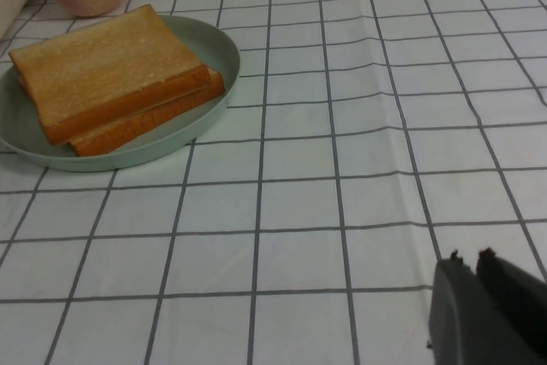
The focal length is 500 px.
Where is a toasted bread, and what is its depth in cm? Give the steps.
Pixel: (105, 69)
Edge pixels: (31, 100), (180, 40)
Size in the image = √((180 − 31)² + (100 − 40)²) = 161 px
Physical size ≈ 10.9 cm
Depth = focal length × physical size / size in the image = 500 × 10.9 / 161 = 33.9 cm
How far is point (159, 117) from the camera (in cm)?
34.9
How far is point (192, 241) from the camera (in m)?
0.279
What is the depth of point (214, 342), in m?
0.235
